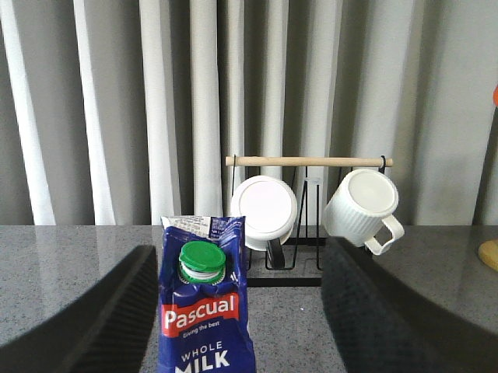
left/right distance from the fingertips to the cup @ (362, 206)
A. 5.9 inches to the left
B. 5.9 inches to the right
B
How far must I push the gripper forward so the fingertips line up with the cup @ (362, 206)?
A. 6.3 inches
B. 29.3 inches
C. 63.4 inches
D. 13.6 inches
D
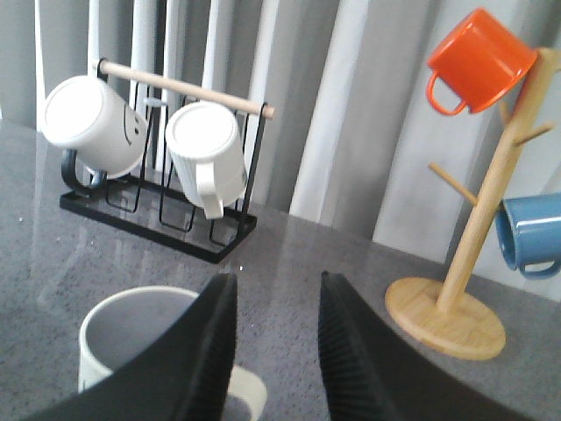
left/right distance from the fingertips to the cup @ (203, 140)
A. 3.2 inches to the right
B. 3.2 inches to the left
B
How far must I push the gripper forward so the fingertips line up with the orange mug @ (479, 60)?
A. 37.0 inches
B. 64.8 inches
C. 12.1 inches
D. 21.2 inches
C
